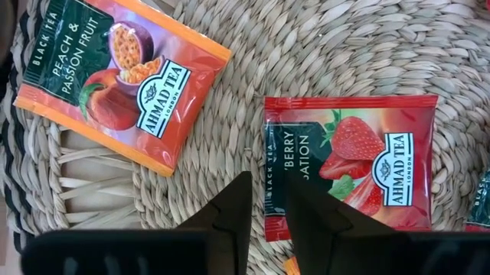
(1) The red strawberry sachet at <360, 172>, left of the hand or right of it? Tell me briefly.
Solution: Right, as far as I can tell.
(2) Is the pointing axis of your fingers within 5 centimetres of the orange peach sachet at <122, 76>?
Solution: No.
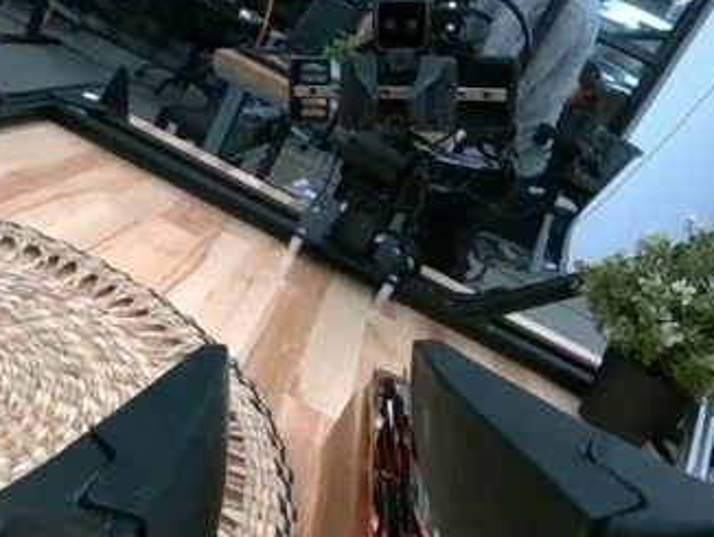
(3) The tea at <399, 513>, left of the hand or right of it? Tell me briefly.
Solution: Right, as far as I can tell.
